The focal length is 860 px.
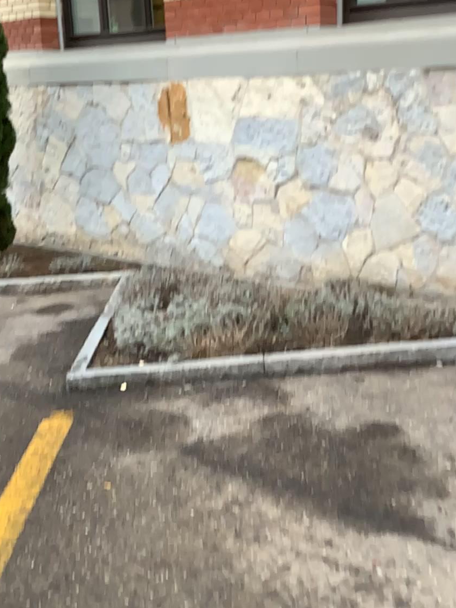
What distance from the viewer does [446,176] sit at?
4899 millimetres

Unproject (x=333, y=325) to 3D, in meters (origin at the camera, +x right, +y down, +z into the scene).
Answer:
(0.57, 0.12, 4.66)

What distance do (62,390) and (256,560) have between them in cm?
196

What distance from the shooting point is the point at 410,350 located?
14.5ft

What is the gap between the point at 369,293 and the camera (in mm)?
4764

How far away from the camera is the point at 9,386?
450cm

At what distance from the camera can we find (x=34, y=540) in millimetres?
2973

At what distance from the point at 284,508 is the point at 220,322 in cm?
183

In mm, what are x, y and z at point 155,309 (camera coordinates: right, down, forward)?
(-408, 32, 4856)

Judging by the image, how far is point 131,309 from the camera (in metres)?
4.90

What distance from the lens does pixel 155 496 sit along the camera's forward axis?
125 inches

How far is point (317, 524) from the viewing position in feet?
9.44

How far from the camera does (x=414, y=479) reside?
10.3 ft

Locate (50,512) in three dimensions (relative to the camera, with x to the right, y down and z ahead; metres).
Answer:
(-0.64, 0.75, 3.16)
